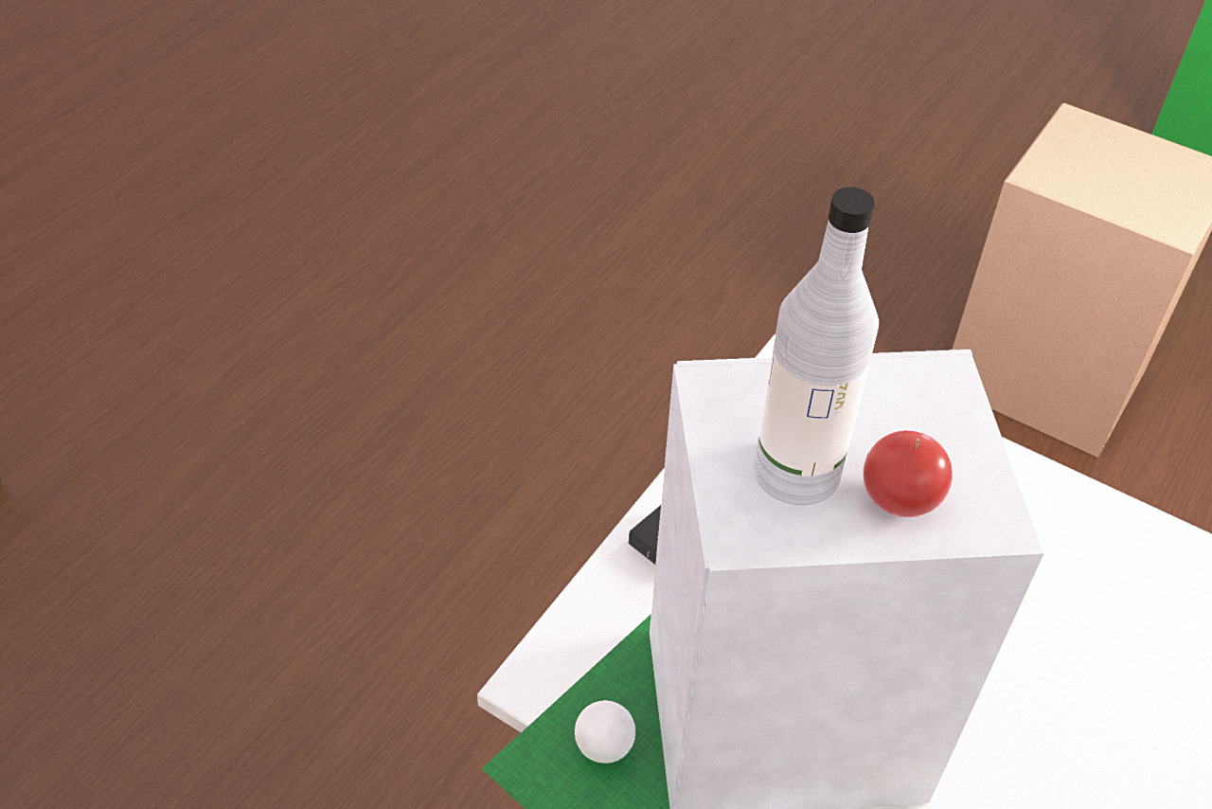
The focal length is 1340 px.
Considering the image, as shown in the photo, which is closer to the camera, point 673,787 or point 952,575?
point 952,575

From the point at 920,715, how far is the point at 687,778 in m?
0.244

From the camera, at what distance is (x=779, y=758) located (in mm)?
1348

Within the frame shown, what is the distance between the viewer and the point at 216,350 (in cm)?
307.4

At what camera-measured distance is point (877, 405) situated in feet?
3.987

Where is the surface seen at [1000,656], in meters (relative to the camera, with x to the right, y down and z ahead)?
(0.466, 0.298, 1.580)

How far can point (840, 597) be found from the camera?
113.4cm

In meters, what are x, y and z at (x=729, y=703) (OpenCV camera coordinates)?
(0.116, 0.281, 1.256)

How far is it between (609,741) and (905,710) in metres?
0.325

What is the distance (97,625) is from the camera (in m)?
2.577

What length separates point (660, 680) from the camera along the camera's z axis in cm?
148.6

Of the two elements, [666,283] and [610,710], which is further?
[666,283]

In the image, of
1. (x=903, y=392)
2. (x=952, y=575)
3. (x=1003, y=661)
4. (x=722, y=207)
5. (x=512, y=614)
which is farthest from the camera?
(x=722, y=207)

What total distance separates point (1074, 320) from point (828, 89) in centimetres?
135.1

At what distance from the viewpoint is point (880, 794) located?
142.9 cm

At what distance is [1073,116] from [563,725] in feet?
6.120

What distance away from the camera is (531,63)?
386.5 centimetres
